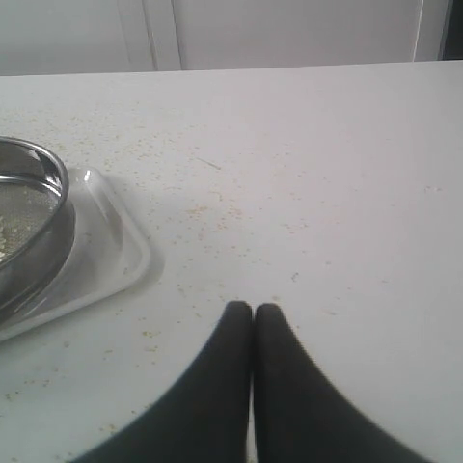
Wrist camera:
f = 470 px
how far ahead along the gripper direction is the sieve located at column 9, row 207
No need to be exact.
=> 12 in.
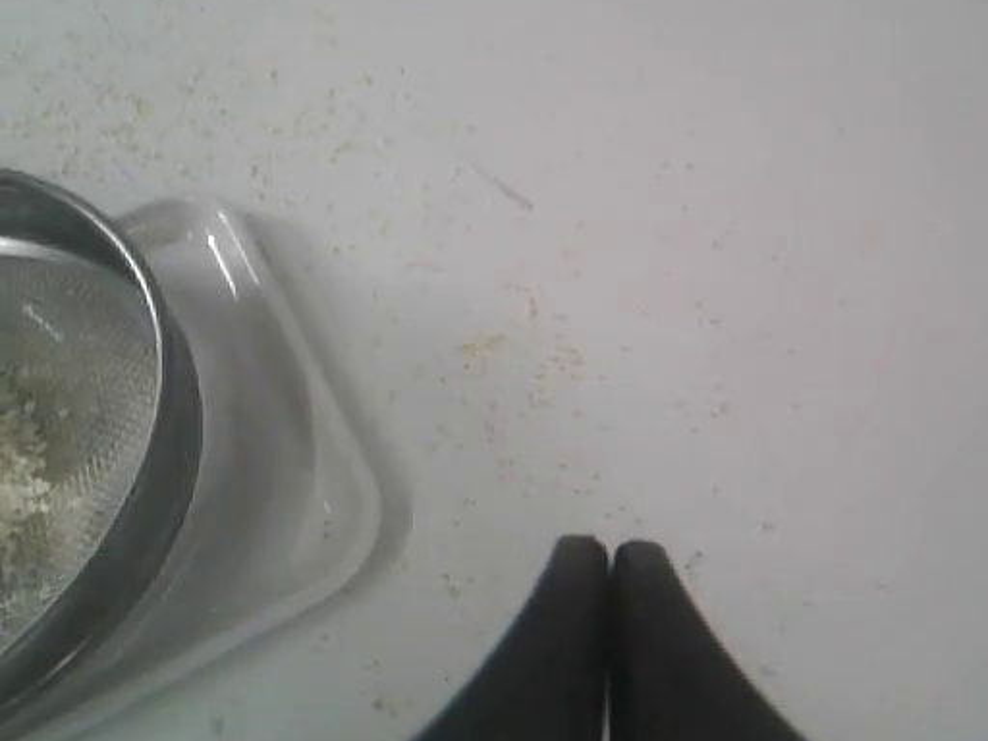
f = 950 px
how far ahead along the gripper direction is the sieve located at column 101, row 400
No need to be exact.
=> 9 in.
